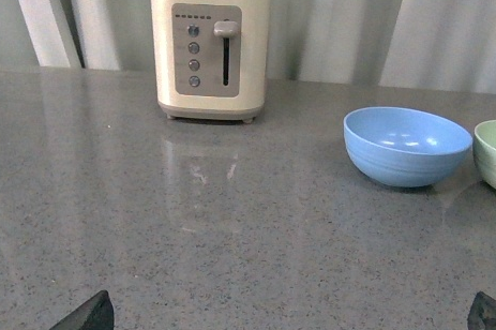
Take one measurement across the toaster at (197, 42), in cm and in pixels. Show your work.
Real span ≈ 14.0 cm
Edge pixels: (154, 41), (267, 45)
Apparent span = √((267 - 154)² + (45 - 41)²) = 113 px
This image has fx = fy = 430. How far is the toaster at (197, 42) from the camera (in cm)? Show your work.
Depth = focal length × real span / apparent span = 430 × 14.0 / 113 = 53.3 cm
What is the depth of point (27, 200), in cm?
41.4
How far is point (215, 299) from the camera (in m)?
0.306
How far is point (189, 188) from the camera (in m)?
0.444
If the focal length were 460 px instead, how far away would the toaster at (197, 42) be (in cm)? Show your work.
Depth = focal length × real span / apparent span = 460 × 14.0 / 113 = 57.0 cm
